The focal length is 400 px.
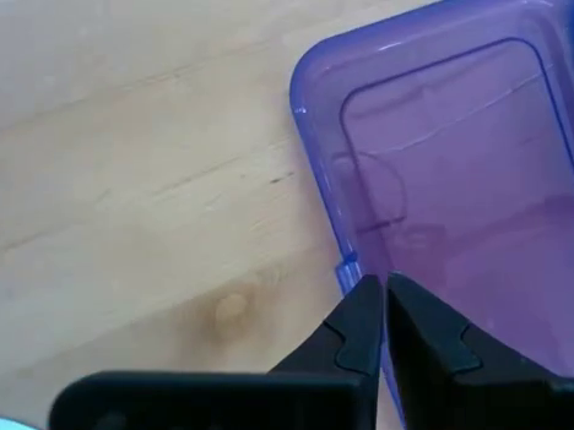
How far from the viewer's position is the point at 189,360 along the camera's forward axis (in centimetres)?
18.3

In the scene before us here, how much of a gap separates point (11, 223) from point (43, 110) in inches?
1.93

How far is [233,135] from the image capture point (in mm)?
185

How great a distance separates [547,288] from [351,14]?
0.572ft

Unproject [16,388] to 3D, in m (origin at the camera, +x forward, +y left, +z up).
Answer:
(0.177, 0.112, -0.073)

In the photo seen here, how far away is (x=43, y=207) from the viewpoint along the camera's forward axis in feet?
0.586

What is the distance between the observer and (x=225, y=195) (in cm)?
18.5

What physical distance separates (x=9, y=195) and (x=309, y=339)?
0.538 feet

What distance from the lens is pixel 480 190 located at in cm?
19.4

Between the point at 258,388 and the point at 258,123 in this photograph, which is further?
the point at 258,123

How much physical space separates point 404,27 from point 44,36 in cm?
16.1

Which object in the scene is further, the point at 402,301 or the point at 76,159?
the point at 76,159

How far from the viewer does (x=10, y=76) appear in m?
0.178

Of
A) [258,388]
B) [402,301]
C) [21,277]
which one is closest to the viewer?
[258,388]

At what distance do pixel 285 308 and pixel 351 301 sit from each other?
0.353ft

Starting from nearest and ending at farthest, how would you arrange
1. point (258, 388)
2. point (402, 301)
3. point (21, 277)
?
point (258, 388), point (402, 301), point (21, 277)

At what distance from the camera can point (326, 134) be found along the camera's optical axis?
0.189 metres

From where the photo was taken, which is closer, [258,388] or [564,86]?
[258,388]

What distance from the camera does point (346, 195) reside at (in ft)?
0.619

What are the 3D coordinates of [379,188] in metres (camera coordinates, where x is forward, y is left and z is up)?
(0.190, -0.045, 0.013)

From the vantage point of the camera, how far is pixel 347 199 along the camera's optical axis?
18.9cm

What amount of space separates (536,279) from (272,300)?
13.9 centimetres

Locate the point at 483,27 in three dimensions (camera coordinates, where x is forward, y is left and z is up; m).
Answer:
(0.196, -0.102, 0.098)
